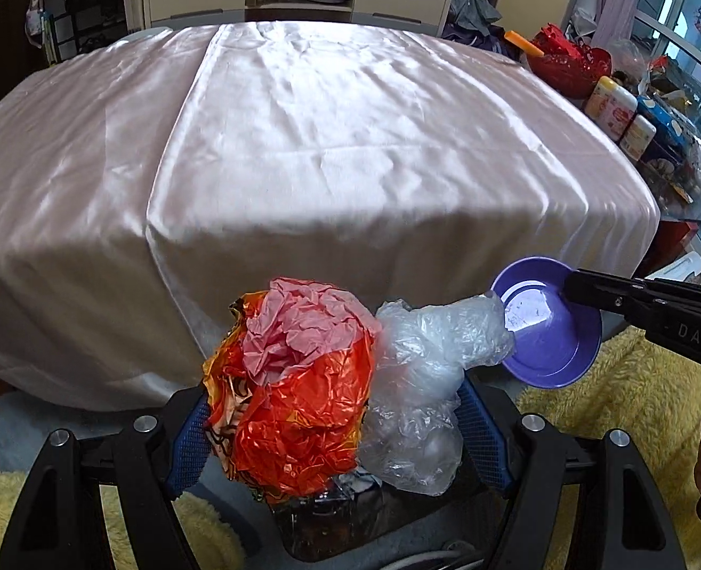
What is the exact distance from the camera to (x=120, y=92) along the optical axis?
0.250 meters

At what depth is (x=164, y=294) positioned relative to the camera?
201 millimetres

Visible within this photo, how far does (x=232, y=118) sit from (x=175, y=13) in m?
1.474

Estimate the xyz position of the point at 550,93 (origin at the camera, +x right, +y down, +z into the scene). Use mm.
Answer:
(372, -346, 442)

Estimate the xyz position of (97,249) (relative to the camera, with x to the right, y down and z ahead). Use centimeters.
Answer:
(-15.6, -2.0, 15.8)

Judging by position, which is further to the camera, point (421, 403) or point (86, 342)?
point (86, 342)

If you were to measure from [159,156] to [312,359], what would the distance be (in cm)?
20.3

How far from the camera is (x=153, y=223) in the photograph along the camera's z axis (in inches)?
6.50

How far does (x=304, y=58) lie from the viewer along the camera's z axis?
0.331 metres

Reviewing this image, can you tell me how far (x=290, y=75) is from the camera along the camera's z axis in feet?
0.968

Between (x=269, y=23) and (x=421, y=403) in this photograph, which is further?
(x=269, y=23)

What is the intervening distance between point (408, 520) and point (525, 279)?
8.79 inches

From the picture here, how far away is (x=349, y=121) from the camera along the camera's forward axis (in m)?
0.251

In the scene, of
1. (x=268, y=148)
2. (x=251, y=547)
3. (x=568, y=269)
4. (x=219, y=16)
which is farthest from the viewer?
(x=219, y=16)

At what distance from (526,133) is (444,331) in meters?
0.333

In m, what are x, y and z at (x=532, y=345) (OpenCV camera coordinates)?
(0.100, 0.034, 0.159)

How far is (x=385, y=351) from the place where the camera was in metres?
0.090

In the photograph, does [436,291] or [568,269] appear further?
[436,291]

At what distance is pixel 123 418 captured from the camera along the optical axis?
0.405m

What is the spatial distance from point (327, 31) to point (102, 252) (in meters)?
0.498

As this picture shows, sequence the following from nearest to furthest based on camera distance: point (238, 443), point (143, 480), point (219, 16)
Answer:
point (143, 480) < point (238, 443) < point (219, 16)

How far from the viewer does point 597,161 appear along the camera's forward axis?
1.068ft

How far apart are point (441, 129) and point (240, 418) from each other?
0.937ft
